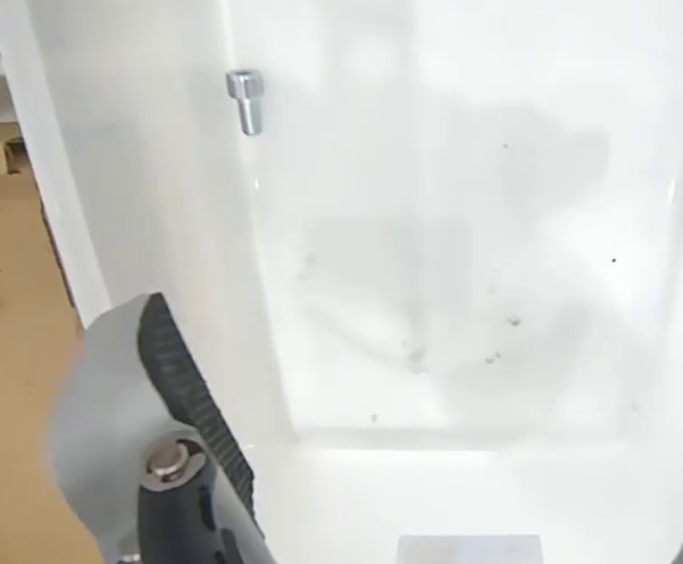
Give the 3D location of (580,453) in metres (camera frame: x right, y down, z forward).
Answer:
(0.117, 0.085, 0.250)

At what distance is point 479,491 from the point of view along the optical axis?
0.271 metres

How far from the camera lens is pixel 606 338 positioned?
0.737 feet

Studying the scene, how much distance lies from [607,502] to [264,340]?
194mm

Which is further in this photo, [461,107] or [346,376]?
[346,376]

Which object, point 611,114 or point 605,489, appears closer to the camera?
point 611,114

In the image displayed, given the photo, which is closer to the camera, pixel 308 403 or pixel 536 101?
pixel 536 101

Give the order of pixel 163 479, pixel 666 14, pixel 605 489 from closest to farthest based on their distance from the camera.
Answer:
pixel 163 479 → pixel 666 14 → pixel 605 489

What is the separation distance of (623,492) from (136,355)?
25.3 centimetres

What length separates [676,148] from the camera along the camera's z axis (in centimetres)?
18.9

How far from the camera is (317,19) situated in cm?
20.4

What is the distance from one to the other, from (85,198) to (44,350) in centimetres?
11.7

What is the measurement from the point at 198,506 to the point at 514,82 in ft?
0.577

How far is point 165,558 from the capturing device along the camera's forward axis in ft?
0.255

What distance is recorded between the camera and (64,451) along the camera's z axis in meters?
0.096

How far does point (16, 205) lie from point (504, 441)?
9.34 inches

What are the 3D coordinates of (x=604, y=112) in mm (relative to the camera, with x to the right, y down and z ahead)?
(97, -64, 191)

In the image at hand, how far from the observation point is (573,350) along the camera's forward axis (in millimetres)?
230

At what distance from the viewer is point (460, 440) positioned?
26.1cm

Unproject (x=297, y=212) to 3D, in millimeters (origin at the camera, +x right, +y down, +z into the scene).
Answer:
(-17, -28, 233)

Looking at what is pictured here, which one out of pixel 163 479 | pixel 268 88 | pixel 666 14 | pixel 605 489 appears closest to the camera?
pixel 163 479

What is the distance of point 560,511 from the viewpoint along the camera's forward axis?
0.266 m

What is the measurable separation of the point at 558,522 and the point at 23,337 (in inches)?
10.98
